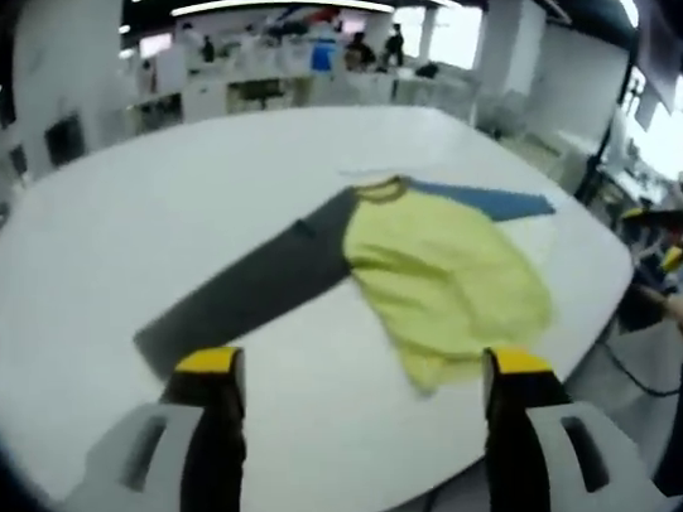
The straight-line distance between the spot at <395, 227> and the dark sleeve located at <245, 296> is 272 millimeters.
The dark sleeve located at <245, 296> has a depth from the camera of 341 millimeters.
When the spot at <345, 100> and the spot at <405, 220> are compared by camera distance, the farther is the spot at <345, 100>.
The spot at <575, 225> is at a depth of 528 millimeters.
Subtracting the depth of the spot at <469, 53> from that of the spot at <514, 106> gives -887 millimeters.
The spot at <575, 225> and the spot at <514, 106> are 3495 millimeters apart.
